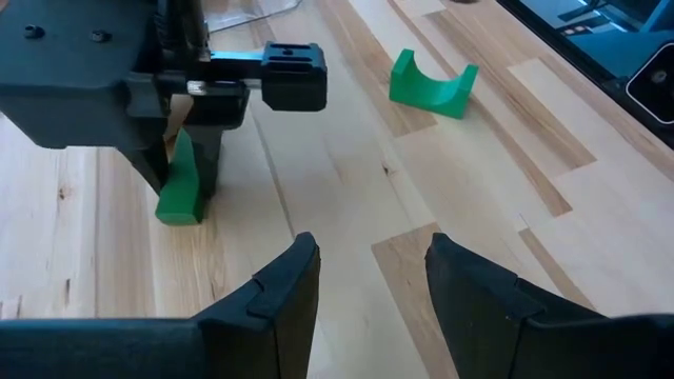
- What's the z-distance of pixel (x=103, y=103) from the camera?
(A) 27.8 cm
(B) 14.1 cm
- (B) 14.1 cm
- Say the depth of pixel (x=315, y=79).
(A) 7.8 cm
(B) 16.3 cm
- (B) 16.3 cm
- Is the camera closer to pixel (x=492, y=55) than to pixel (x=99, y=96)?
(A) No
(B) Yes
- (A) No
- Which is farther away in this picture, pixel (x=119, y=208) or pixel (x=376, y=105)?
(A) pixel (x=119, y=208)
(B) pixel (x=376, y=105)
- (B) pixel (x=376, y=105)
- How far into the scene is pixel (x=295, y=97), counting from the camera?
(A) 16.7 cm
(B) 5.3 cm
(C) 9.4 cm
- (A) 16.7 cm
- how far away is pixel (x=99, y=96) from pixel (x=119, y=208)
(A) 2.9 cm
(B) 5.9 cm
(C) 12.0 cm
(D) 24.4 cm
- (C) 12.0 cm
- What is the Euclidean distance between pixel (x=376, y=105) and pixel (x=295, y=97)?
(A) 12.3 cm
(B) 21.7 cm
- (A) 12.3 cm
